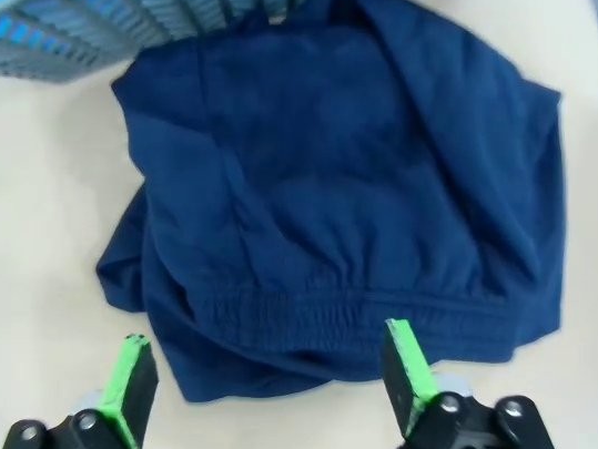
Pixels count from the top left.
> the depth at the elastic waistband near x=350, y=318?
18.6 cm
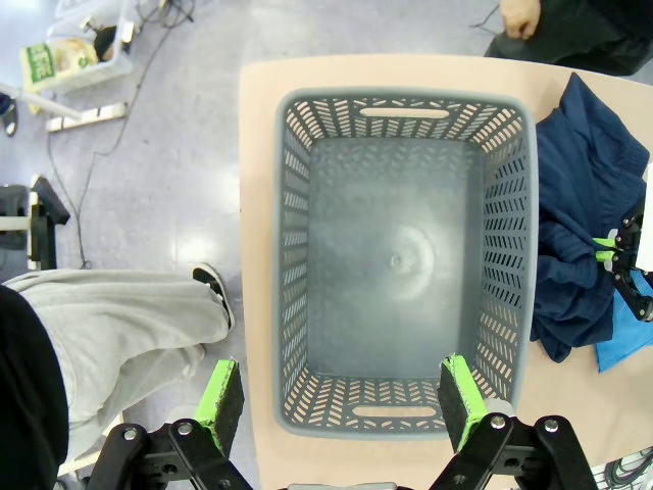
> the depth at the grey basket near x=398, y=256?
40.7 cm
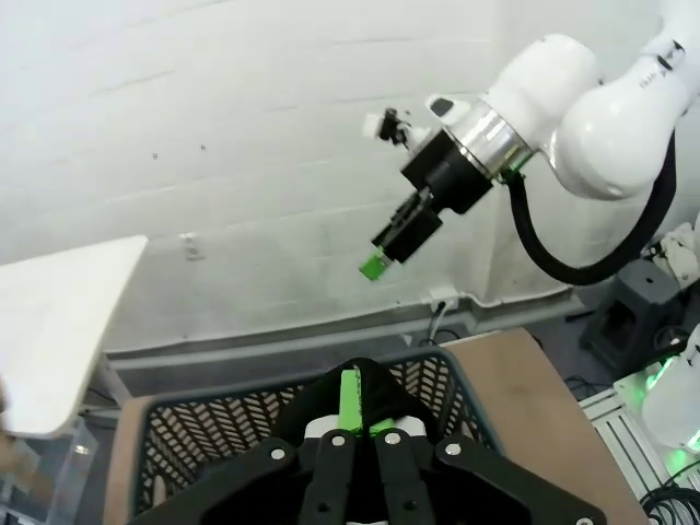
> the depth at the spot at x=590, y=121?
25.3 cm
